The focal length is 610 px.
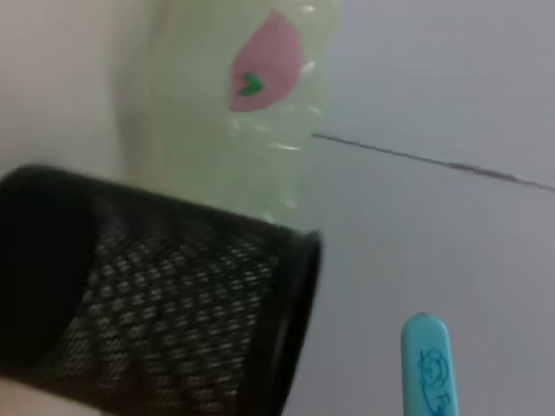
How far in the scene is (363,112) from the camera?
52.6cm

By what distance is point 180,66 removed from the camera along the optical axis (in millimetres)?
275

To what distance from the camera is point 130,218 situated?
0.664 feet

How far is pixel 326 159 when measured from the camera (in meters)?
0.49

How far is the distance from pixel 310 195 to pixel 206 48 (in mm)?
212

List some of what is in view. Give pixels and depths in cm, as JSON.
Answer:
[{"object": "holder", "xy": [136, 308], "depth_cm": 19.0}]

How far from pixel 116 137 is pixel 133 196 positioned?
0.08 m

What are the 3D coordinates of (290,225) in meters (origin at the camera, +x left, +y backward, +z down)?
(-0.010, -0.442, 0.012)

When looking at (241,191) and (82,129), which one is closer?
(82,129)

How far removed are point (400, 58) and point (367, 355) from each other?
1.006 ft

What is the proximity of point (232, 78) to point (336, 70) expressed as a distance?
9.45 inches

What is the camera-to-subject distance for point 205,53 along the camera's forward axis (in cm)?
26.4

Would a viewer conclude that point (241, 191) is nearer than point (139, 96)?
No

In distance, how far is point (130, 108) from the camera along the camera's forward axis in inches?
11.38

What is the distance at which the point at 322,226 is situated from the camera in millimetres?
442

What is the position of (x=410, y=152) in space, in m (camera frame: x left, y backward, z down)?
(-0.107, -0.495, -0.045)

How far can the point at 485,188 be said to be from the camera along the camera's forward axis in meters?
0.47

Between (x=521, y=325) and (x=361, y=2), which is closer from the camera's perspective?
(x=521, y=325)
